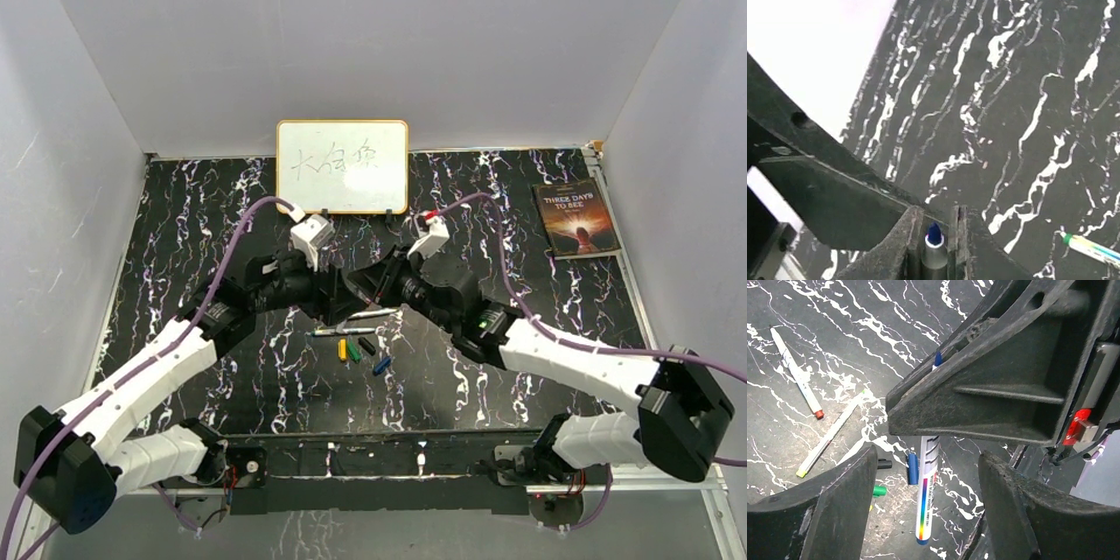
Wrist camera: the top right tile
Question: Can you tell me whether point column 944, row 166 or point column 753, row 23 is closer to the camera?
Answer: Point column 944, row 166.

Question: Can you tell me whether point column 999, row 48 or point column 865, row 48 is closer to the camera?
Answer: Point column 999, row 48.

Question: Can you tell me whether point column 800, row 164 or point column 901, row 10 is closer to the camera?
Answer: Point column 800, row 164.

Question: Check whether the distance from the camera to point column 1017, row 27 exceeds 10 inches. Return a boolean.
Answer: True

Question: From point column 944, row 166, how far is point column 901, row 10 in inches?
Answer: 11.3 inches.

